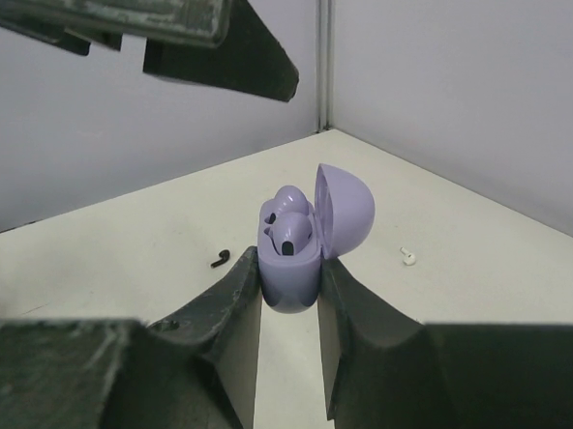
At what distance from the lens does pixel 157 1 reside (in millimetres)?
89

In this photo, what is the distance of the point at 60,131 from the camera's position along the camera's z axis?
2.114 feet

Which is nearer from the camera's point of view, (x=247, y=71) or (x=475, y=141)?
(x=247, y=71)

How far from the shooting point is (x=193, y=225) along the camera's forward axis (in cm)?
57.7

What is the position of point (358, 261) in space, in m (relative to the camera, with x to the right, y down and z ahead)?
(0.095, 0.062, 0.495)

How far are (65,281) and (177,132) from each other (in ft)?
1.237

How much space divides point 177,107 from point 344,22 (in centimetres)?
38.6

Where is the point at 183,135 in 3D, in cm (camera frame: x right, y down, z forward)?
(-20.9, -16.1, 76.9)

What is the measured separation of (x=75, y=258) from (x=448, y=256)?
0.507 meters

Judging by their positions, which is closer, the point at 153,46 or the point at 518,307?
the point at 153,46

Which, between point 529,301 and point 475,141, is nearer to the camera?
point 529,301

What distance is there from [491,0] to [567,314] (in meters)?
0.435

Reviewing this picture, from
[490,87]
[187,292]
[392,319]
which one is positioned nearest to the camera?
[392,319]

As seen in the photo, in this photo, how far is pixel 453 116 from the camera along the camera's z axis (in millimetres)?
638

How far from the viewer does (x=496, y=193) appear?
62.0 cm

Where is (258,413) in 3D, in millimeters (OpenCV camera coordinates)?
(-24, 177, 335)

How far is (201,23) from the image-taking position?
0.089 meters

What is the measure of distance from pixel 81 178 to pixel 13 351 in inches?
29.82

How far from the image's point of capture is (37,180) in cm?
65.9

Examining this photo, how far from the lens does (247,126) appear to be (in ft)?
2.754

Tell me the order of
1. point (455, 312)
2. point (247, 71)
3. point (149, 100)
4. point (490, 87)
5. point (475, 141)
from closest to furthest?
point (247, 71), point (455, 312), point (490, 87), point (475, 141), point (149, 100)

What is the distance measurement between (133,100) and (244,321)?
0.691 m

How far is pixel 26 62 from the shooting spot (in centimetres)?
57.5
